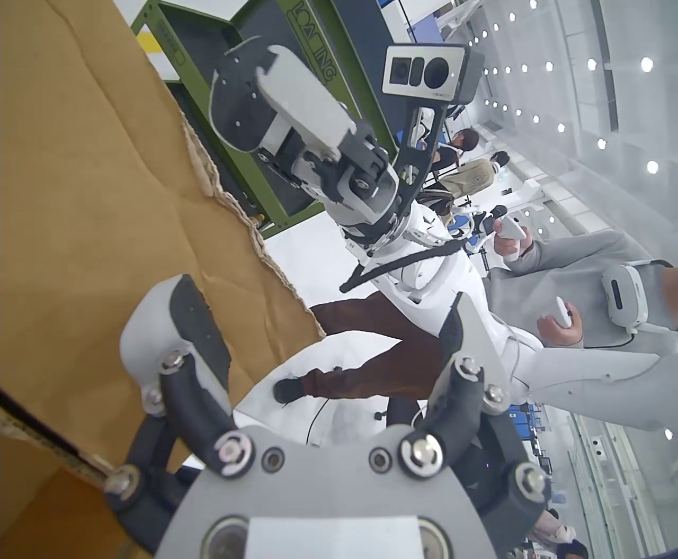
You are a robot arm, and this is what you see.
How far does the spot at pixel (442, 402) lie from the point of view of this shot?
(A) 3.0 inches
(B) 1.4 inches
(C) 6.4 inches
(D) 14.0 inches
A
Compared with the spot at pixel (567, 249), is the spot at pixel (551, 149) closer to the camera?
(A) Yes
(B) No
B
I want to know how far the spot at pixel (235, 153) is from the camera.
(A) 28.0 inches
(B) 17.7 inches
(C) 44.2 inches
A
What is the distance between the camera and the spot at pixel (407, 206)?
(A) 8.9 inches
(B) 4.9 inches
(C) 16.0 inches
A
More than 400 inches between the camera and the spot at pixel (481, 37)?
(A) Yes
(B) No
B
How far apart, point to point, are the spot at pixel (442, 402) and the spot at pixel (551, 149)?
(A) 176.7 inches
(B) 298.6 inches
B
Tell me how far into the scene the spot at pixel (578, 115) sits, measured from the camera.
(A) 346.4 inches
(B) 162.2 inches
B
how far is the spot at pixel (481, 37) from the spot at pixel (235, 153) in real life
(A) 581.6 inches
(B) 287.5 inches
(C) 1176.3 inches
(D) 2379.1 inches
B
